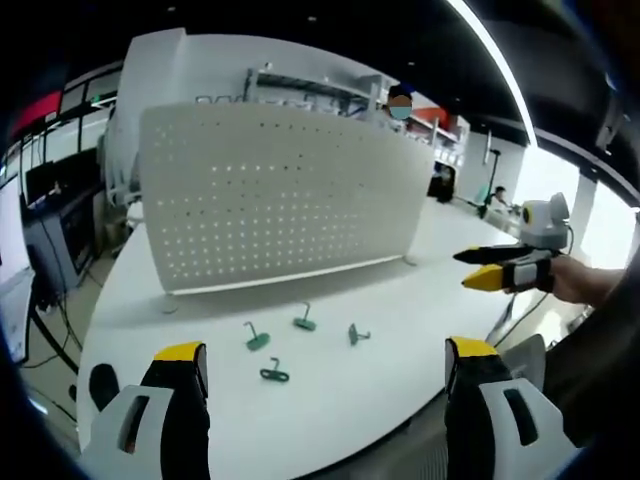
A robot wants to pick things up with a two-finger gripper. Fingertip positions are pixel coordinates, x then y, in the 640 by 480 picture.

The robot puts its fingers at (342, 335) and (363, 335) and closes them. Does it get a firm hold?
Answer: Yes

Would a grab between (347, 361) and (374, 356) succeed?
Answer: No

